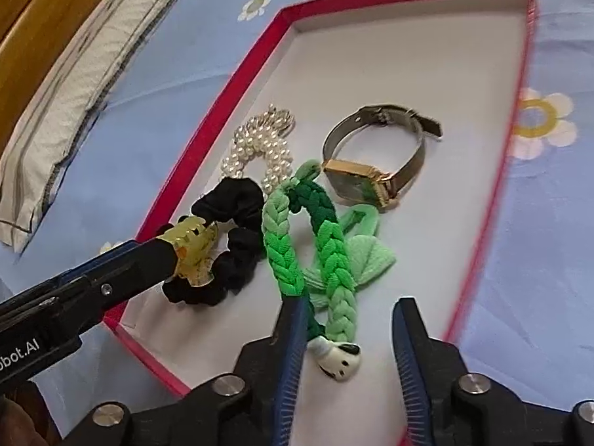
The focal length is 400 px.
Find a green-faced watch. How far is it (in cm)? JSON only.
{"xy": [360, 184], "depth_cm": 19.3}
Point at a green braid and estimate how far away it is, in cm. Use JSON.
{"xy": [294, 196], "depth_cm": 18.0}
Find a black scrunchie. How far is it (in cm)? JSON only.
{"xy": [236, 201], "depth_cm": 22.0}
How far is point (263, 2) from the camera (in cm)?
39.9
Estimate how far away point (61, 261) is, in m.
0.357
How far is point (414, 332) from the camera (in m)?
0.101
